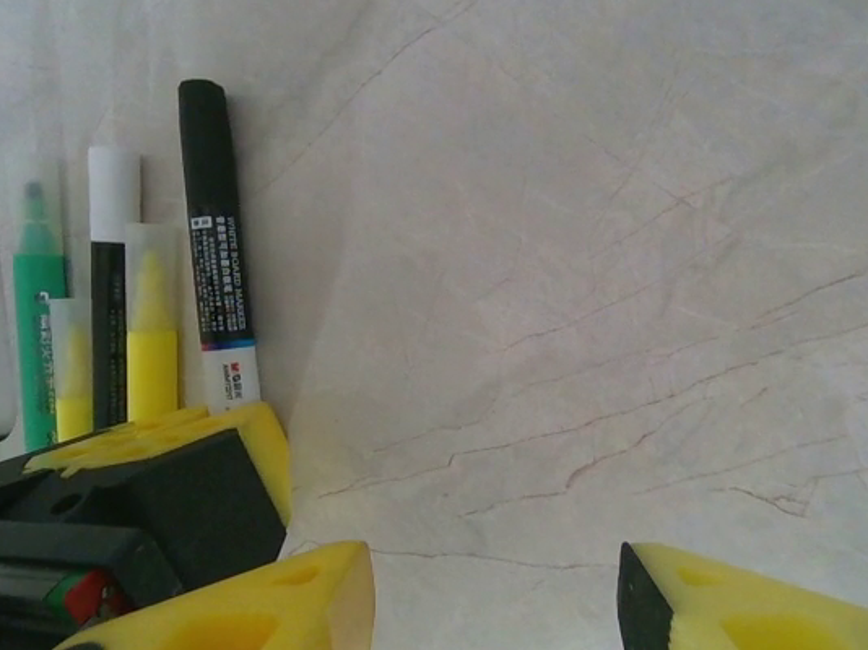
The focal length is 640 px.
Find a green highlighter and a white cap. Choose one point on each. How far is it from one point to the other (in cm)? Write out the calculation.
Green highlighter: at (41, 281), depth ≈ 22.7 cm
White cap: at (112, 164), depth ≈ 21.1 cm
Offset across the image ≈ 5.2 cm
Depth offset = 22.7 - 21.1 = 1.6 cm
Straight-line distance = sqrt(offset across the image^2 + depth offset^2) = sqrt(5.2^2 + 1.6^2) = 5.4 cm
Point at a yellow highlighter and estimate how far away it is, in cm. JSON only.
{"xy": [153, 387], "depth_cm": 21.0}
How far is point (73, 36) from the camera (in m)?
0.226
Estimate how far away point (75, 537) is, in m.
0.115
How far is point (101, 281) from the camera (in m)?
0.211
